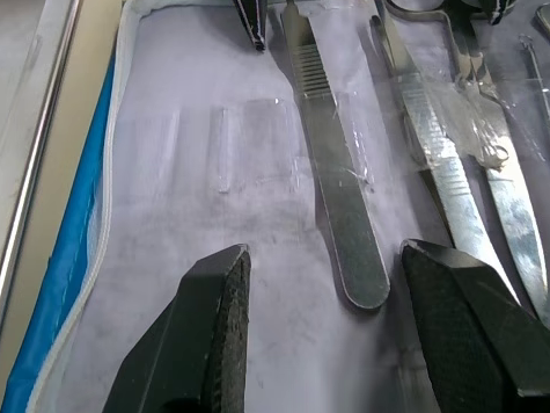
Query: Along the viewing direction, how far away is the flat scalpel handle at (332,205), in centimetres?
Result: 10.8 cm
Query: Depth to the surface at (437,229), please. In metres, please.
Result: 0.104 m
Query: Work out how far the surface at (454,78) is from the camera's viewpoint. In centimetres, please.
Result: 12.5 cm
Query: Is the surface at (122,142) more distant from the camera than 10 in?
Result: no
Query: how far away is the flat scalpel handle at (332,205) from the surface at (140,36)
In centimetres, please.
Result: 8.9 cm
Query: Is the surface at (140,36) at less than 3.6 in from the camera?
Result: no
